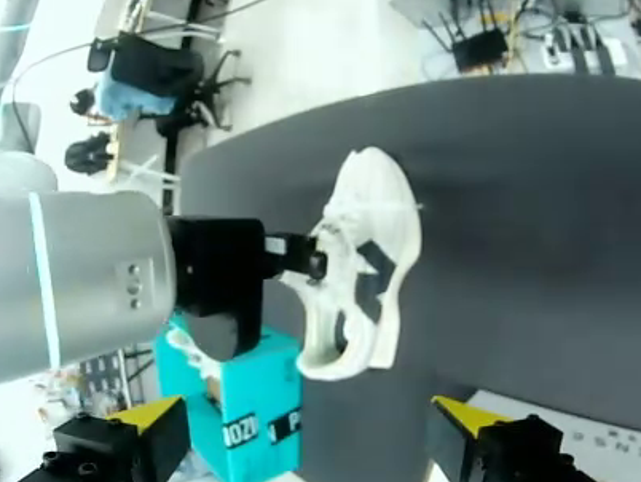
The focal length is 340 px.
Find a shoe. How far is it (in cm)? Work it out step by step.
Pixel: (367, 233)
Edge pixels: (324, 378), (378, 150)
Apparent size = sqrt((378 - 324)^2 + (378 - 150)^2) = 234 px
Real size ≈ 28.3 cm
Depth = focal length * real size / apparent size = 340 * 28.3 / 234 = 41.1 cm
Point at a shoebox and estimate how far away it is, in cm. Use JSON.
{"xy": [243, 401], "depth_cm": 50.3}
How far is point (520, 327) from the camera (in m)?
0.304
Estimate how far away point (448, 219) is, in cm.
35.9
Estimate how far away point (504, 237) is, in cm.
31.2
